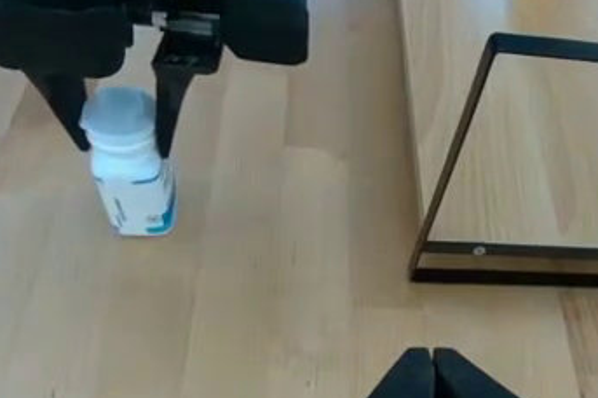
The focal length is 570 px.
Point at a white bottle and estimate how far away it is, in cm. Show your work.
Pixel: (135, 177)
Edges: (110, 88), (149, 235)
Size in the image = sqrt((149 - 110)^2 + (235 - 88)^2) = 152 px
Physical size: about 8.9 cm
Distance from the camera = focal length * physical size / size in the image = 570 * 8.9 / 152 = 33.4 cm
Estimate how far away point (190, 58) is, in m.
0.26
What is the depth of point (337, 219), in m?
0.39
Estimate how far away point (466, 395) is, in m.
0.08
